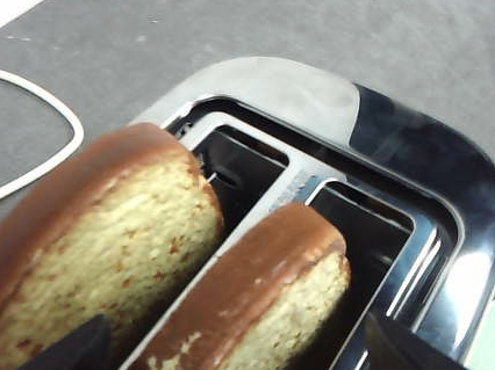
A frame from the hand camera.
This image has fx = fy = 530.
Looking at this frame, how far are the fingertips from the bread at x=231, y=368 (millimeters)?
11
